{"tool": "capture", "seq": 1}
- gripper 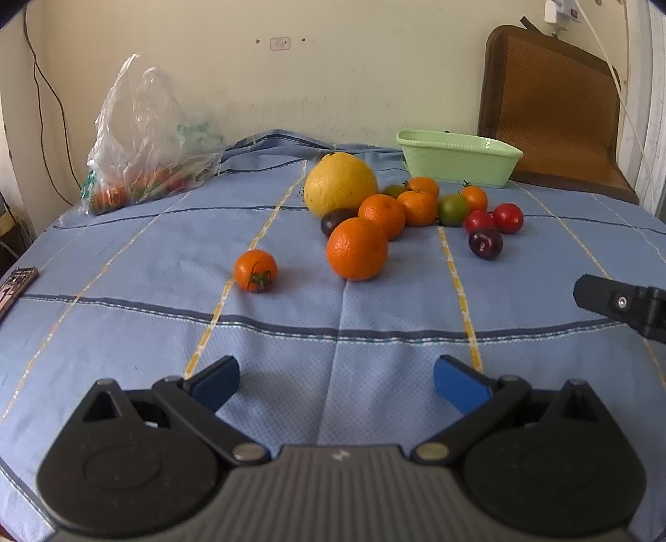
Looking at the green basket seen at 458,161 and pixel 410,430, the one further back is the green basket seen at 458,161.
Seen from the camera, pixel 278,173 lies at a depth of 16 inches.
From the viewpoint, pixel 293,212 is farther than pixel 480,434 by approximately 9 inches.
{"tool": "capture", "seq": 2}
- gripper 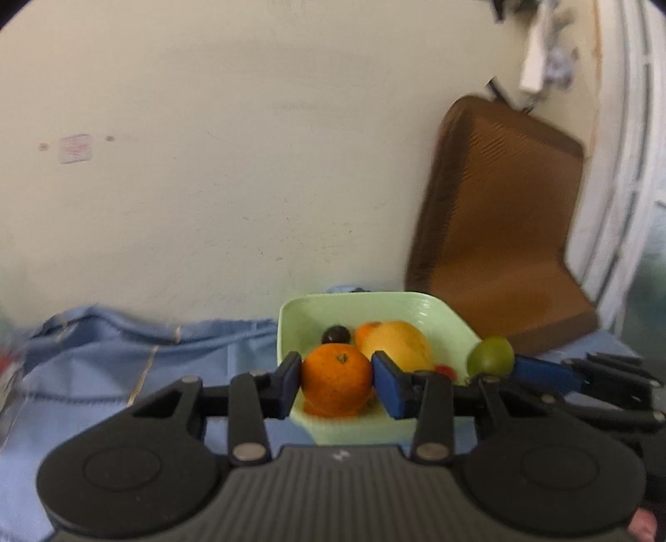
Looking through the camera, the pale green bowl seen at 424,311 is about 13 inches away.
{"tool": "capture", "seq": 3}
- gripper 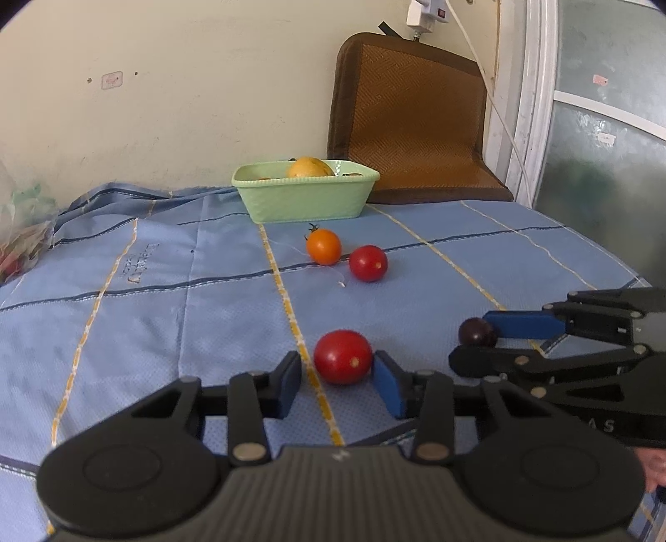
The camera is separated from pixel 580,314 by 6 inches.
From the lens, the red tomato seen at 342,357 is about 5 inches away.
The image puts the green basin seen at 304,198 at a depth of 13 inches.
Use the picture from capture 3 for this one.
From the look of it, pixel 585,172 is 17 inches from the camera.
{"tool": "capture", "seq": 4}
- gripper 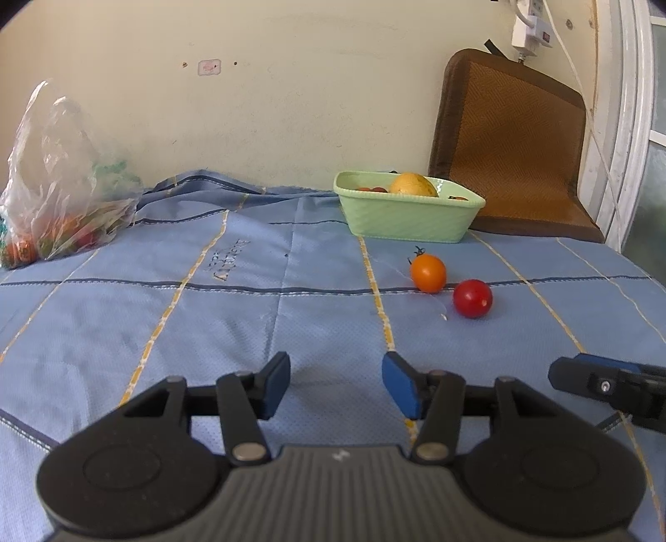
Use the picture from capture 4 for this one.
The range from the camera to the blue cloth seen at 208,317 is 8 inches.
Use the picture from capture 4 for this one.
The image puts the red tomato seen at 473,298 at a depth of 8 inches.
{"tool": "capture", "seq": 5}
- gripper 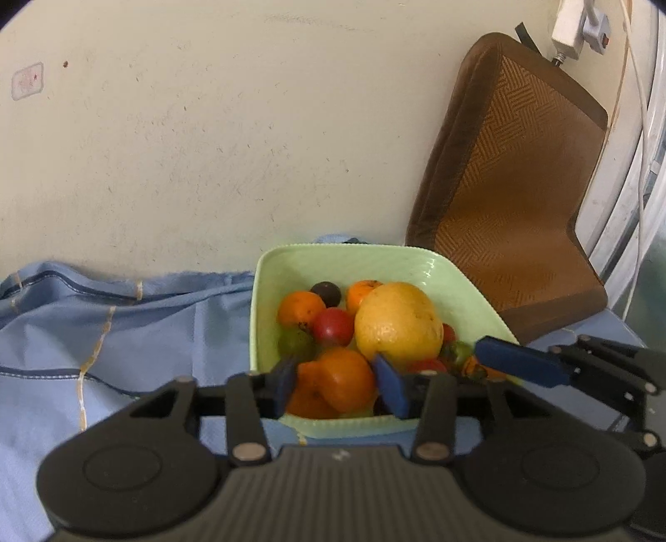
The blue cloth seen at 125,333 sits 8 inches from the camera.
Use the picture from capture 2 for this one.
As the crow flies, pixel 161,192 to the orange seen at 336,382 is 9 inches.
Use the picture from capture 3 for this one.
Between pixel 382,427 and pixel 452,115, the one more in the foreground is pixel 382,427.
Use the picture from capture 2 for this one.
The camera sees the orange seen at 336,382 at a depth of 5 inches.
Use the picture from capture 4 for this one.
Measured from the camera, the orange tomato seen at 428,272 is 9 inches away.
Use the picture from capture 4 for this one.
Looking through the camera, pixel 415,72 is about 15 inches away.
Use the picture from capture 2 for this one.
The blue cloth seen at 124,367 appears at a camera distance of 9 inches.
